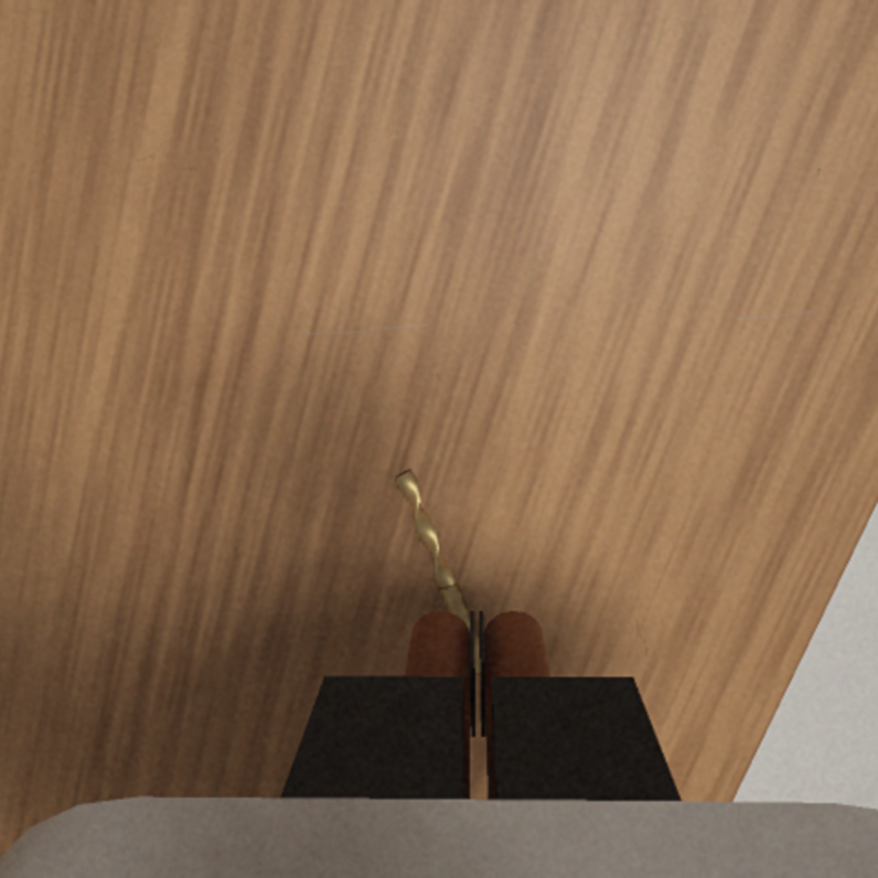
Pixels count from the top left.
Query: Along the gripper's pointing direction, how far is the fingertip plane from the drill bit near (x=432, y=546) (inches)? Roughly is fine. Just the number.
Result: 2
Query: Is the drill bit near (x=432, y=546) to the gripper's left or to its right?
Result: left
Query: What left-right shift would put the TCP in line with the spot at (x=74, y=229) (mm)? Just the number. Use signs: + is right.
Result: -103
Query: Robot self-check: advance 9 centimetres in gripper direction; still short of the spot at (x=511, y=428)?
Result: No
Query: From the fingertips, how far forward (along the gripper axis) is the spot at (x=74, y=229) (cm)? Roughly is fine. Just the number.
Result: 5
